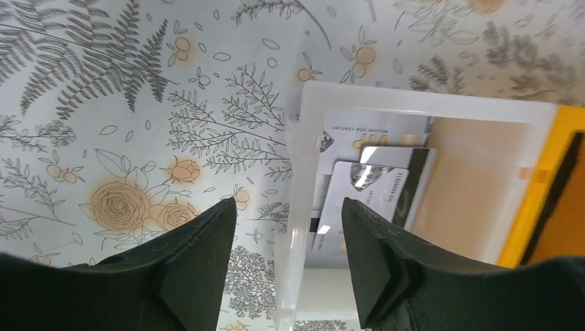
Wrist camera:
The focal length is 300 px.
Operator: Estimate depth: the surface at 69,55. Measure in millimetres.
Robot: 179
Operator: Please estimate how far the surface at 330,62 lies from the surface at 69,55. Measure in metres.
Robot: 0.16
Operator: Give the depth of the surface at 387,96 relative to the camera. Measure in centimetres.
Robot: 13
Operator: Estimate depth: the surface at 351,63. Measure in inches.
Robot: 8
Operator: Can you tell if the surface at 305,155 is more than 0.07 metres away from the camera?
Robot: Yes.
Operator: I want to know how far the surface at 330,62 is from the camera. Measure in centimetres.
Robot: 19
